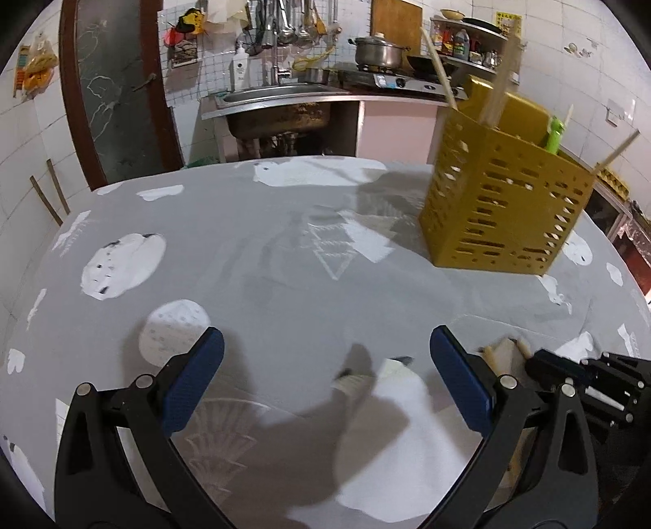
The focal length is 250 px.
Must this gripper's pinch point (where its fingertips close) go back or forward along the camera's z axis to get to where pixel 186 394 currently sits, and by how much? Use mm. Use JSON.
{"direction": "back", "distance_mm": 61}

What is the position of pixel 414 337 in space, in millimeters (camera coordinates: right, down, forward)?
(62, 54, 162)

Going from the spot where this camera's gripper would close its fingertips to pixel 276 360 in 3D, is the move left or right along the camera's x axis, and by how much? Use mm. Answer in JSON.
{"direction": "left", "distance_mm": 31}

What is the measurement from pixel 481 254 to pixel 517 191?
2.67 inches

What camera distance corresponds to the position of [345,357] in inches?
5.96

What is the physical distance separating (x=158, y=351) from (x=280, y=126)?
0.936 meters

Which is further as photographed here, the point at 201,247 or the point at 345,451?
the point at 201,247

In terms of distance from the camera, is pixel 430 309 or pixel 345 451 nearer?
pixel 345 451

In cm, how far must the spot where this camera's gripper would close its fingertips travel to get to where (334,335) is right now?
3.6

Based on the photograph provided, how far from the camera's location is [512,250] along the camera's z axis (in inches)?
7.34

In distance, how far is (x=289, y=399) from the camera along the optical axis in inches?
5.16

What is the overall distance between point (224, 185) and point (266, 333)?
210mm

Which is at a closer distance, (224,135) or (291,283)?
(291,283)

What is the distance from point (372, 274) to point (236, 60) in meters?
1.319

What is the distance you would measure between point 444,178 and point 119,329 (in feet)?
0.991

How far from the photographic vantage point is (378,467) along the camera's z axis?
10.1cm

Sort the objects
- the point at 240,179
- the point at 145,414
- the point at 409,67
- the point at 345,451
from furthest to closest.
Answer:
the point at 409,67, the point at 240,179, the point at 345,451, the point at 145,414

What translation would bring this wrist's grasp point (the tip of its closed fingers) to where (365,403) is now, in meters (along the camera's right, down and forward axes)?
(0.024, 0.051, 0.000)

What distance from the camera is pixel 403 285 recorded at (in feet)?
0.631

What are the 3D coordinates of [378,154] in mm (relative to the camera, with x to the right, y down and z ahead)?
(257, -512, 1139)

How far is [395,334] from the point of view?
16.3 cm

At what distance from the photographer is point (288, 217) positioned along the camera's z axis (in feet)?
0.804

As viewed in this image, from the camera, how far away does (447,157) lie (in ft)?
0.596

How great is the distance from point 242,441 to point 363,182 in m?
0.288

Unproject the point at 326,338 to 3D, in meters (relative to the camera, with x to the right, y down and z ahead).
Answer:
(0.000, 0.052, 0.161)

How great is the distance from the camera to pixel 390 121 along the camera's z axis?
1.024 metres

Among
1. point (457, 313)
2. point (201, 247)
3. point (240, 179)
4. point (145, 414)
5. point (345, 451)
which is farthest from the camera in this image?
point (240, 179)
